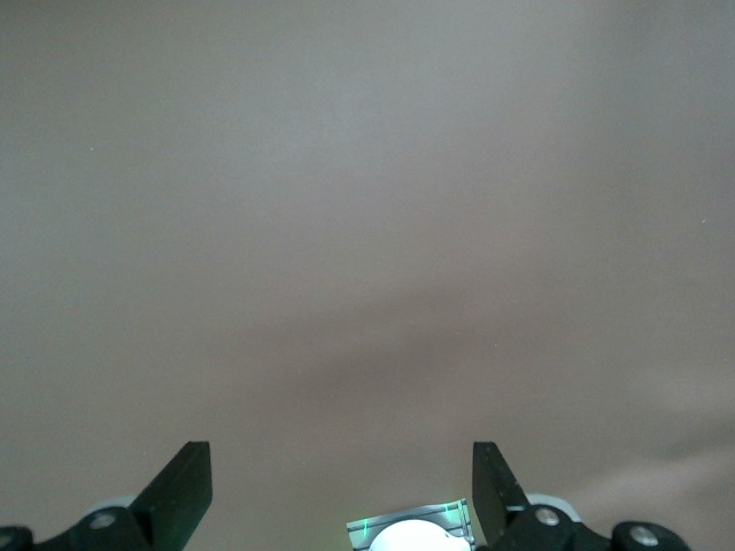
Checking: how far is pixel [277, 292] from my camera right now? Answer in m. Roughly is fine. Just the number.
0.63

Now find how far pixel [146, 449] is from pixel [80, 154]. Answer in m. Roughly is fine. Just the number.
0.43

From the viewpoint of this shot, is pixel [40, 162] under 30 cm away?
Nope

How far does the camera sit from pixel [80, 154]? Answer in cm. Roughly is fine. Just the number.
58

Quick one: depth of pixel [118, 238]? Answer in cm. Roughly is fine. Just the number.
61

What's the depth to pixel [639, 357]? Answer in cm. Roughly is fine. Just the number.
67

